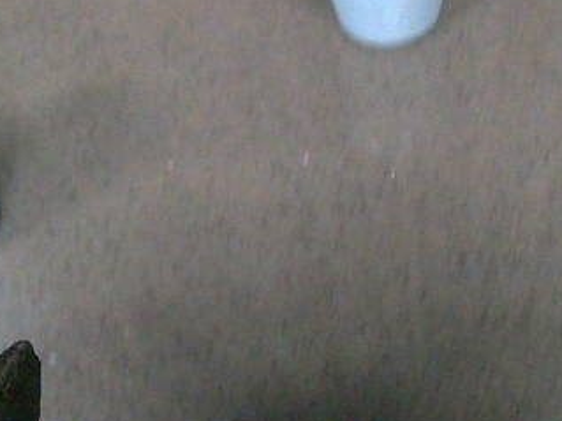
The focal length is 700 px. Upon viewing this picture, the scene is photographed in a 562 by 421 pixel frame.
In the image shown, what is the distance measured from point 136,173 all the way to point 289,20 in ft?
0.417

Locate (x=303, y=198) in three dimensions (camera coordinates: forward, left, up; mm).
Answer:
(332, -11, 6)

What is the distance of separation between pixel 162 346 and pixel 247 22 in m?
0.200

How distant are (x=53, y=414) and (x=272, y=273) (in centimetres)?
11.0

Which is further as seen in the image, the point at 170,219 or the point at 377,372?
the point at 170,219

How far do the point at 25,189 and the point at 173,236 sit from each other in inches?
3.65

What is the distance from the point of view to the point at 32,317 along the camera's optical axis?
322 millimetres

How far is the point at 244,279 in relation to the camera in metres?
0.314

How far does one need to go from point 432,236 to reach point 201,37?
186 millimetres

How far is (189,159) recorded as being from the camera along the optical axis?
35.7cm

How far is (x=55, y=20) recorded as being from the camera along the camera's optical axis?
441 millimetres

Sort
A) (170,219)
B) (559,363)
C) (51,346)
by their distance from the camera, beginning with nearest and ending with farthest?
(559,363) < (51,346) < (170,219)

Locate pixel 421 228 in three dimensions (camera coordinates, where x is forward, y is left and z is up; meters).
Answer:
(0.311, -0.062, -0.008)

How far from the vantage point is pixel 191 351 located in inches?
11.79

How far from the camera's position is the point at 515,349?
0.904 ft

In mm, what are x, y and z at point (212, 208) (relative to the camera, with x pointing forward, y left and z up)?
(337, 33, 1)

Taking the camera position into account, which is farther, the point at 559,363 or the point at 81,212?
the point at 81,212

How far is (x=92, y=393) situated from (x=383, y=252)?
138mm

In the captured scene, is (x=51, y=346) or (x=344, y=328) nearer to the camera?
(x=344, y=328)

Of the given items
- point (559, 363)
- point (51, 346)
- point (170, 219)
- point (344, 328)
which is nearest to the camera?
point (559, 363)

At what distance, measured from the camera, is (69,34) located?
0.430m

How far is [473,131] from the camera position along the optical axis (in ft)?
1.100

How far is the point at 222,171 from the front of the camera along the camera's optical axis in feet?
1.146
